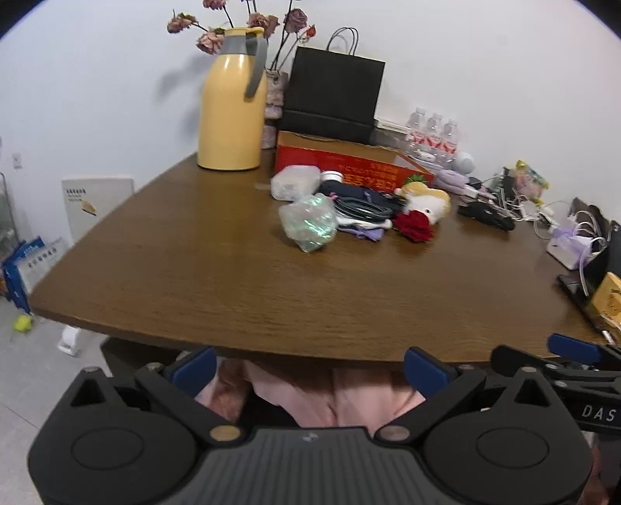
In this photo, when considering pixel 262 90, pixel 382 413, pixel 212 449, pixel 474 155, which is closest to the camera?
pixel 212 449

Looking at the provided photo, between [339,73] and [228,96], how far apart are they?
366 millimetres

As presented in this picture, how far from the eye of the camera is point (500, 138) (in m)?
0.787

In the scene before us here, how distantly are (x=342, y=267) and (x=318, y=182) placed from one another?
211 mm

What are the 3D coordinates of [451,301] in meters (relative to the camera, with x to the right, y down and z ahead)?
(0.157, 0.023, 0.300)

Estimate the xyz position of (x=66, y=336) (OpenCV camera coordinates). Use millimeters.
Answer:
(-1018, 231, 861)

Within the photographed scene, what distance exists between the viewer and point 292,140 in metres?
0.676

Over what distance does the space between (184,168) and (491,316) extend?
604 millimetres

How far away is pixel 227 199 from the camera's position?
0.421 metres

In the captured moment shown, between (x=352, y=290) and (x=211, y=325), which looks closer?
(x=211, y=325)

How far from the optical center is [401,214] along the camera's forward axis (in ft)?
1.355

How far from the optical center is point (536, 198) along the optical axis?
2.829 feet

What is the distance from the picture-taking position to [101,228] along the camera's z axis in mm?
305

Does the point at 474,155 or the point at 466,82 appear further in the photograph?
the point at 474,155

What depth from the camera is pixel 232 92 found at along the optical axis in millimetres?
444

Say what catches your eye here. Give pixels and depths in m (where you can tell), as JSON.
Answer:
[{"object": "crinkly iridescent bag", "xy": [309, 223], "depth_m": 0.307}, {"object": "yellow thermos jug", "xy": [231, 105], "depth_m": 0.461}, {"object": "open red cardboard box", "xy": [349, 163], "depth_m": 0.517}, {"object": "wooden table", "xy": [194, 272], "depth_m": 0.267}, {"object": "clear pouch", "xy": [295, 181]}, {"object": "black paper bag", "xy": [334, 93], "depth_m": 0.668}]

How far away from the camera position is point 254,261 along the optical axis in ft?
0.980

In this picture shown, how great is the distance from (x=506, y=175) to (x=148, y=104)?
51.14 inches
